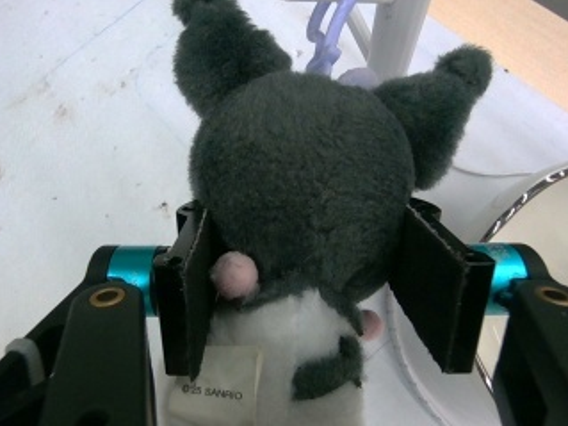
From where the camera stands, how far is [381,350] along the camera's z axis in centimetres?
23.2

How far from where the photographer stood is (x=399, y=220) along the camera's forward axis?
0.092m

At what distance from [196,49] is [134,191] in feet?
0.658

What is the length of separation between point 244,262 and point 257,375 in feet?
0.073

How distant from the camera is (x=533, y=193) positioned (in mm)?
162

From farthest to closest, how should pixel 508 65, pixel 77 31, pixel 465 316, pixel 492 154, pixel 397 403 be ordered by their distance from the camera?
pixel 77 31 → pixel 508 65 → pixel 492 154 → pixel 397 403 → pixel 465 316

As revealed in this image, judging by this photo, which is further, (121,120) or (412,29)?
(121,120)

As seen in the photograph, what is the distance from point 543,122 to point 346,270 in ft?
0.807

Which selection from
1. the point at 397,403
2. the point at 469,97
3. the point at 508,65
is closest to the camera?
the point at 469,97

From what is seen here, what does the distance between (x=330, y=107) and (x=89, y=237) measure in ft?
0.777

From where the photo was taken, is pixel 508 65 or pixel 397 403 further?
pixel 508 65

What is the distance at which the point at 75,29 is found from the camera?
12.89 inches

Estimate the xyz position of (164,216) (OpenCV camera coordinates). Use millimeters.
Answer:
(-83, 2, 266)

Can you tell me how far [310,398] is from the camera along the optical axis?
0.076 m

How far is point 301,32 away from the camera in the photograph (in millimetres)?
298

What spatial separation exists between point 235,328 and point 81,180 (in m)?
0.252

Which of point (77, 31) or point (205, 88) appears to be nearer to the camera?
point (205, 88)

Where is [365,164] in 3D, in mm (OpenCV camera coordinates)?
(18, -10, 85)

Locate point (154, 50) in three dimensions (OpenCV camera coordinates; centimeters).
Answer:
(-10.7, -13.3, 31.1)

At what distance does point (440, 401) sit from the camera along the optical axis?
21.0 cm

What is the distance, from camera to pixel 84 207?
27.4cm

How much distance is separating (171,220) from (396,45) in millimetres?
176

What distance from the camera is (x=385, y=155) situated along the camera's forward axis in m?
0.087
